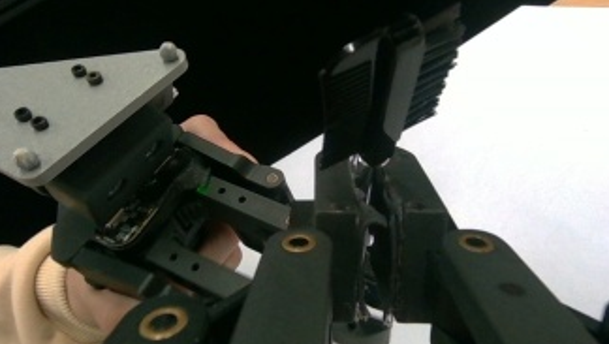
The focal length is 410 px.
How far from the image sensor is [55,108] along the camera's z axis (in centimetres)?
14.1

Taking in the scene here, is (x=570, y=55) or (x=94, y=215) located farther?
(x=570, y=55)

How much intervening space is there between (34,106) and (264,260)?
11.7 cm

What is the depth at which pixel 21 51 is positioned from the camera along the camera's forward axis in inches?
36.72

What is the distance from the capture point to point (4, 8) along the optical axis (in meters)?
0.89

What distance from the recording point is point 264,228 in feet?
0.57

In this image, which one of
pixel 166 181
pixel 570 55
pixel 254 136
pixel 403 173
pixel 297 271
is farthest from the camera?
pixel 254 136

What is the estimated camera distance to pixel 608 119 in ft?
0.96

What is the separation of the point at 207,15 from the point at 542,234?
0.97 m

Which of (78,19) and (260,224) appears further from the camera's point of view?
(78,19)

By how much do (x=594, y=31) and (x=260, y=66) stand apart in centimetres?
85.3

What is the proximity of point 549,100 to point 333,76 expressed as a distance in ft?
1.13

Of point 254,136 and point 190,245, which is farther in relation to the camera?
point 254,136

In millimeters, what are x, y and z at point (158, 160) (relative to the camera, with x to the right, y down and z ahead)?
(-63, -5, 181)

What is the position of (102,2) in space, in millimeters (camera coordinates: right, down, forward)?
(-460, -387, 941)

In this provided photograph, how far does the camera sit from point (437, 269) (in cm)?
7.5

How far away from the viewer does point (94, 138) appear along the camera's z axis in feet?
0.46

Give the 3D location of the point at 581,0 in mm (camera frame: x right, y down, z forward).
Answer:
(347, -214, 485)

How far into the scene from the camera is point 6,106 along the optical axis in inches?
5.56

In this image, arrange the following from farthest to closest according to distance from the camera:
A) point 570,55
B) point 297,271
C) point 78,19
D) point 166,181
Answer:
point 78,19, point 570,55, point 166,181, point 297,271

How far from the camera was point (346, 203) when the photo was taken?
8.2 cm

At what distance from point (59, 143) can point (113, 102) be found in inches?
0.85

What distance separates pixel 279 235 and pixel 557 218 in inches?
9.56
